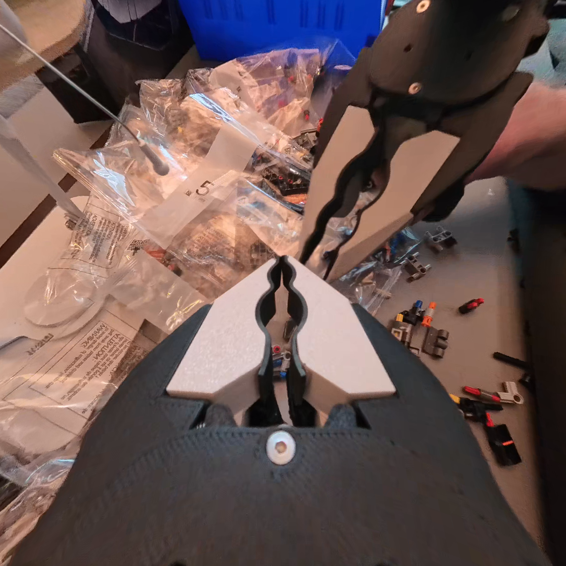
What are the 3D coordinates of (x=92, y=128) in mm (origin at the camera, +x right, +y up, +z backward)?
(-269, 217, -335)

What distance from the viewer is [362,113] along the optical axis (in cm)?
14.0

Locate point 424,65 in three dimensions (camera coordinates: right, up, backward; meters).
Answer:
(0.073, 0.112, -0.123)

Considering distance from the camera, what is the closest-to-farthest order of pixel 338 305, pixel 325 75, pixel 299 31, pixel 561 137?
pixel 338 305 → pixel 561 137 → pixel 325 75 → pixel 299 31

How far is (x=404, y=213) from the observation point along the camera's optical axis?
0.129 meters

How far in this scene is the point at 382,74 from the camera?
132 mm

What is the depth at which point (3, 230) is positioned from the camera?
0.267 m

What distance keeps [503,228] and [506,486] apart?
23.2 cm

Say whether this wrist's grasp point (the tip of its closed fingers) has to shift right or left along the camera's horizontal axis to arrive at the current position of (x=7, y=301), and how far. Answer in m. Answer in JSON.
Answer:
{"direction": "left", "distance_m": 0.264}

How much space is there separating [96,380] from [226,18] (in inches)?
19.18

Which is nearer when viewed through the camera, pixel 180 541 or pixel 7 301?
pixel 180 541

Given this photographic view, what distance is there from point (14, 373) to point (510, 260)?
46.8 cm

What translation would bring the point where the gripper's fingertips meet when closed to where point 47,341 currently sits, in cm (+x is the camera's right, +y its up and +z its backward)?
(-20.9, -6.7, -5.9)

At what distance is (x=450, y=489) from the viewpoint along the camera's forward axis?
0.142 ft

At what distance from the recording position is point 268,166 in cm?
25.9

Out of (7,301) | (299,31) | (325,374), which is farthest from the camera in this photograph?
(299,31)

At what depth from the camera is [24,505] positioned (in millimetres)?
143

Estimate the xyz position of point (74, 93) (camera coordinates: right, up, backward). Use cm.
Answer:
(-26.9, 24.4, -30.6)

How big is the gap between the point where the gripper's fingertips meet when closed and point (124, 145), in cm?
24.2

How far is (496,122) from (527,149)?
0.233 ft

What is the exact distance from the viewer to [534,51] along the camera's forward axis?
111mm

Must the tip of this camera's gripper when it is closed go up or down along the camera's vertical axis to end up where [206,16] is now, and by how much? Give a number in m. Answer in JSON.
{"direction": "up", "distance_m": 0.370}

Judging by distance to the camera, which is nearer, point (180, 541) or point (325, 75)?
point (180, 541)

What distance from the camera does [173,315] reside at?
19.3 cm

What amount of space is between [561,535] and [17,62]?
40.3 cm

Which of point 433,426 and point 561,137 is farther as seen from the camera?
point 561,137

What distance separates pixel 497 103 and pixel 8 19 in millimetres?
225
